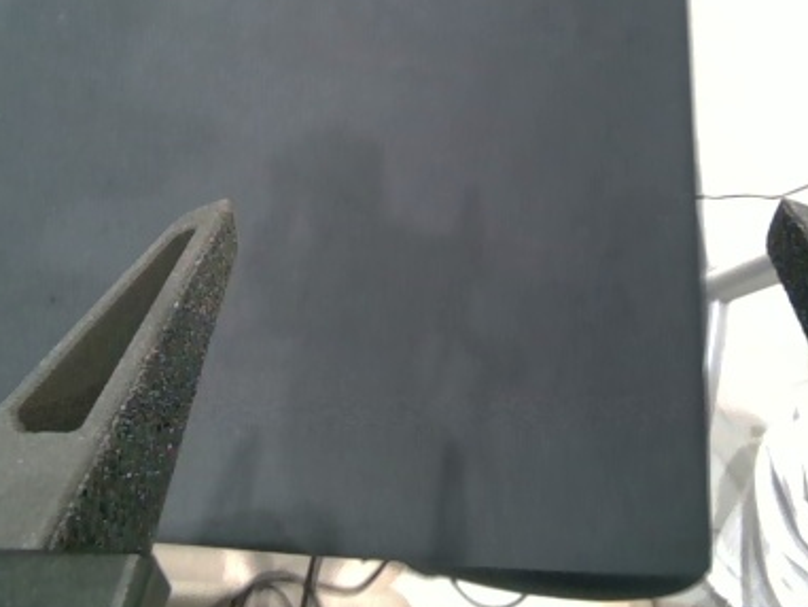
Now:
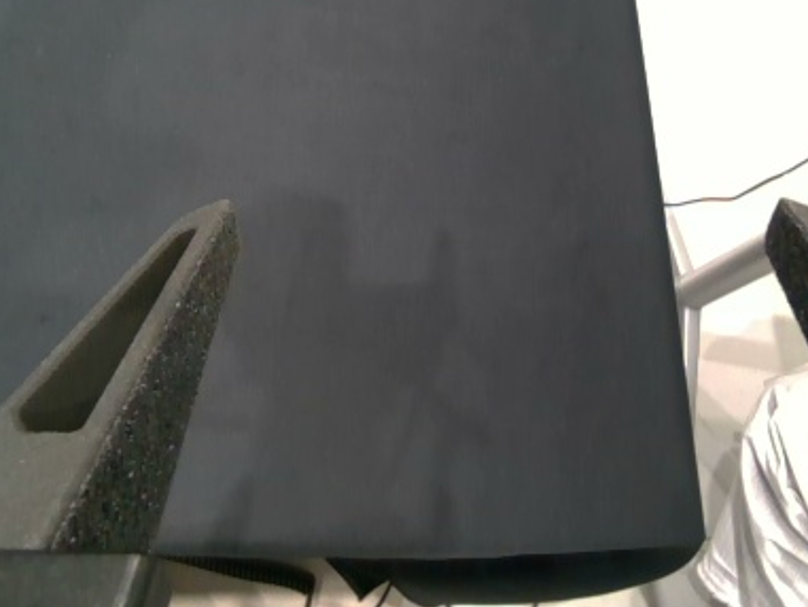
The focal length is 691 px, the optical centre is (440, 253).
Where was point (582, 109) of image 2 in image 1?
[625, 108]
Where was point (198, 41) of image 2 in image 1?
[226, 14]
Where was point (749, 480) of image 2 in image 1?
[763, 485]
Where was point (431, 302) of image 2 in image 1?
[449, 306]
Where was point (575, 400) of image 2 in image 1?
[590, 418]
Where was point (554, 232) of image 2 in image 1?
[583, 239]
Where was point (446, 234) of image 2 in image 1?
[470, 235]
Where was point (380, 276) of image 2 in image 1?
[398, 276]
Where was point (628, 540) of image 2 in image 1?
[631, 566]
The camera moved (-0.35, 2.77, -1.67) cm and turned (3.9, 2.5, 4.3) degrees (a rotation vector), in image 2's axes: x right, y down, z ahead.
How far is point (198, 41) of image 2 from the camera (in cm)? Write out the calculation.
Same point in image 1: (226, 14)
Lens distortion: small
Corrected for the turn = (226, 14) rotated by (-3.9, -2.5, -4.3) degrees = (182, 80)
Disparity in y = 80 - 41 = 39 px
Pixels from centre = 80 - 253 = -173 px
Depth = (focal length * move down - pixels from centre * move ahead) / disparity = (691 * 2.77 - (-173) * (-1.67)) / 39 = (1914.07 - 288.91) / 39 = 1625.16 / 39 = 41.7 cm
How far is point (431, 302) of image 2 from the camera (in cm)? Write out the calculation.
Same point in image 1: (449, 306)
Lens distortion: small
Corrected for the turn = (449, 306) rotated by (-3.9, -2.5, -4.3) degrees = (425, 354)
Disparity in y = 354 - 302 = 52 px
Pixels from centre = 354 - 253 = 101 px
Depth = (focal length * move down - pixels from centre * move ahead) / disparity = (691 * 2.77 - 101 * (-1.67)) / 52 = (1914.07 - (-168.67)) / 52 = 2082.74 / 52 = 40.1 cm
